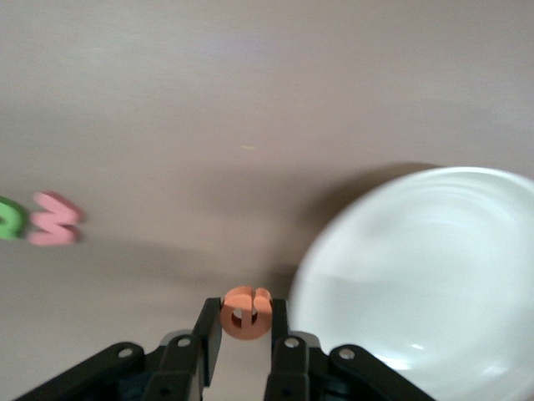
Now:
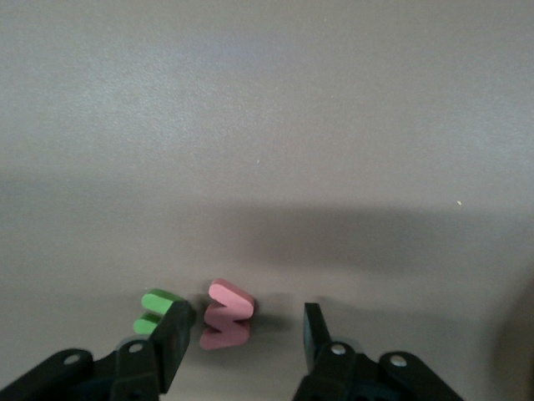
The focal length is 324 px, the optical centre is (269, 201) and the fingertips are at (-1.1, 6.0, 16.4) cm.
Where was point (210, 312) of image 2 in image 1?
[40, 216]
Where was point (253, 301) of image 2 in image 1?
[81, 212]
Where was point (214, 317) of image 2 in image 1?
[43, 220]
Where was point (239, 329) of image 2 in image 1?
[65, 232]
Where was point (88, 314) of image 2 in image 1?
out of view
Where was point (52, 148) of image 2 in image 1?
out of view
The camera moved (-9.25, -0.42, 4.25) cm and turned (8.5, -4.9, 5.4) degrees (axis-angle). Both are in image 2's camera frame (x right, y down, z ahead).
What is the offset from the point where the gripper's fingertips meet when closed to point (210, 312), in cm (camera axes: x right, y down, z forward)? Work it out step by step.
In image 1: (40, 216)
Lens distortion: small
Without the rotation = (40, 216) rotated by (-8.5, 4.9, -5.4) degrees = (79, 282)
Parallax in x = 79 - 210 = -131 px
Pixels from centre = 79 - 269 = -190 px
Depth = (focal length * move right - pixels from centre * move ahead) / parallax = (324 * (-9.25) - (-190) * 4.25) / (-131) = (-2997 - (-807.5)) / (-131) = -2189.5 / (-131) = 16.7 cm
Right of the camera = (x - centre x) * depth / focal length = (210 - 269) * 16.7 / 324 = -3.0 cm
Down from the camera = (y - centre y) * depth / focal length = (312 - 201) * 16.7 / 324 = 5.7 cm
Offset = (right, down, depth) - fingertips = (-3.0, 5.7, 16.7) - (-1.1, 6.0, 16.4) = (-1.9, -0.3, 0.3) cm
Between the fingers? yes
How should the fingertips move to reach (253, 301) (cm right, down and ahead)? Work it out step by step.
In image 1: (81, 212)
Lens distortion: small
Without the rotation = (81, 212) rotated by (-8.5, 4.9, -5.4) degrees = (117, 275)
Parallax in x = 117 - 253 = -136 px
Pixels from centre = 117 - 269 = -152 px
Depth = (focal length * move right - pixels from centre * move ahead) / parallax = (324 * (-9.25) - (-152) * 4.25) / (-136) = (-2997 - (-646)) / (-136) = -2351 / (-136) = 17.3 cm
Right of the camera = (x - centre x) * depth / focal length = (253 - 269) * 17.3 / 324 = -0.9 cm
Down from the camera = (y - centre y) * depth / focal length = (301 - 201) * 17.3 / 324 = 5.3 cm
Offset = (right, down, depth) - fingertips = (-0.9, 5.3, 17.3) - (-1.1, 6.0, 16.4) = (0.2, -0.7, 0.9) cm
Between the fingers? maybe
